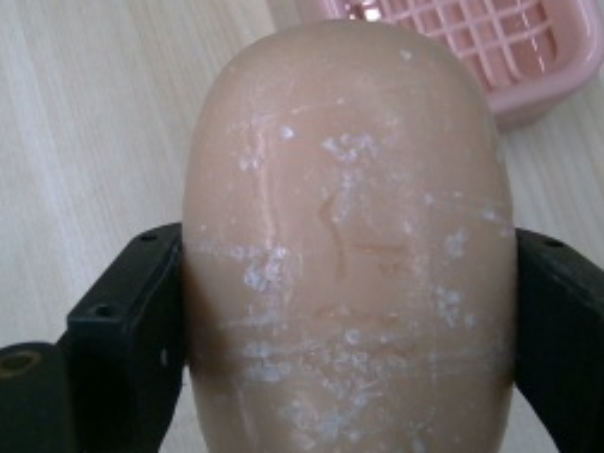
What's the distance to point [598, 363] from the camera position?
A. 33mm B. 67mm
B
How far off is point [173, 382] from whoever took this picture?
A. 55mm B. 82mm C. 123mm
B
Would you say point [236, 204] lies more than 40mm from where the camera is?
A. Yes B. No
A
